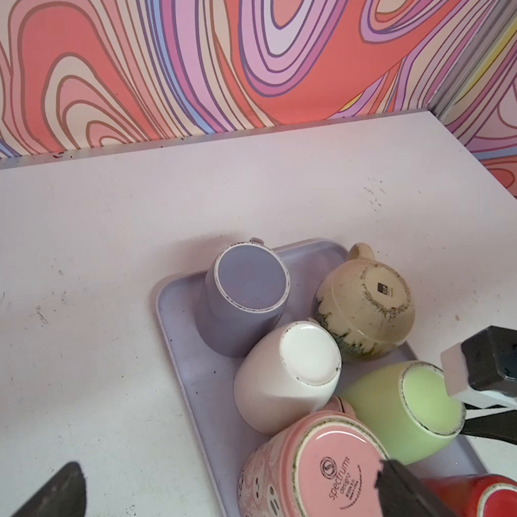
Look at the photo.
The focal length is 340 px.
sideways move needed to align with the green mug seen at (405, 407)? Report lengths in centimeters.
13.8cm to the right

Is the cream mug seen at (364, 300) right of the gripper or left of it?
right

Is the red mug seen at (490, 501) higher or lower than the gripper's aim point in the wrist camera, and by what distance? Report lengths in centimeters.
16.9cm down

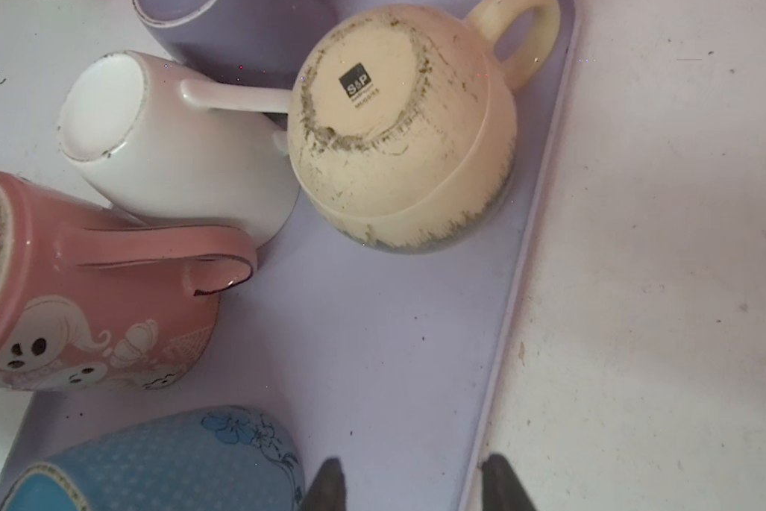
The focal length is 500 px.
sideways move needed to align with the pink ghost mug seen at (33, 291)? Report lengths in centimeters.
14.3cm to the left

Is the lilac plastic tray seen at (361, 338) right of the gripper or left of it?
left

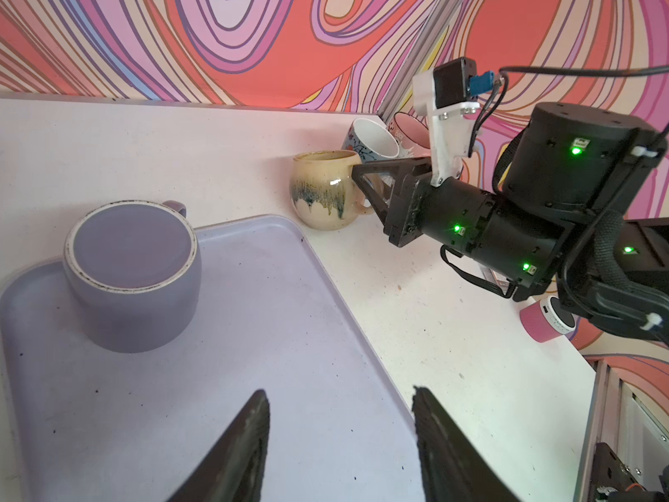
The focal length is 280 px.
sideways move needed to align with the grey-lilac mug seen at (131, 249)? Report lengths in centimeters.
14.2cm to the left

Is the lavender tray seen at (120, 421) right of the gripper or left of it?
left

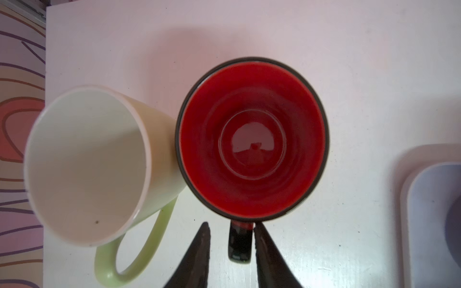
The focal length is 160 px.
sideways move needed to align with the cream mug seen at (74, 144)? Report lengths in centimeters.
10.9cm to the left

